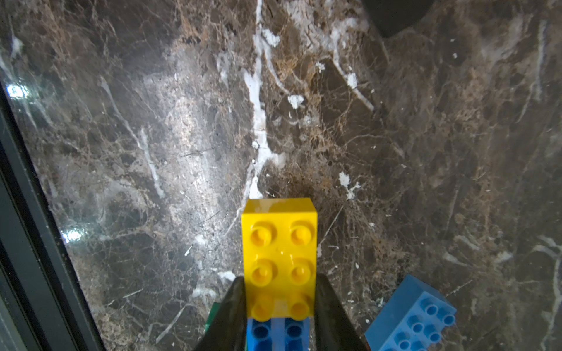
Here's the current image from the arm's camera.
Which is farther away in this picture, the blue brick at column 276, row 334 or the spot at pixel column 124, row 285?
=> spot at pixel column 124, row 285
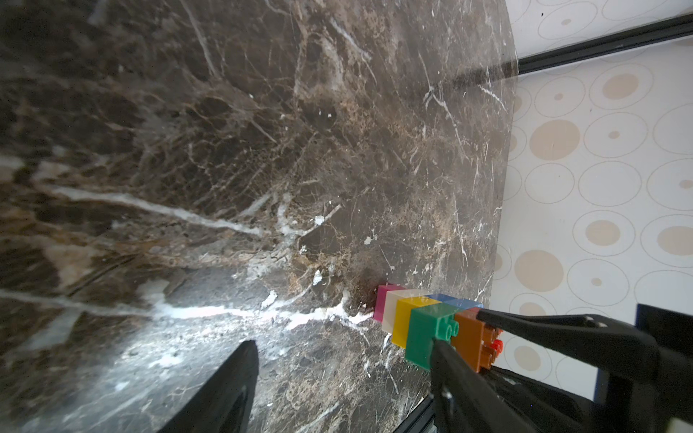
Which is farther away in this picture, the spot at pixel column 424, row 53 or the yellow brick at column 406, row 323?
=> spot at pixel column 424, row 53
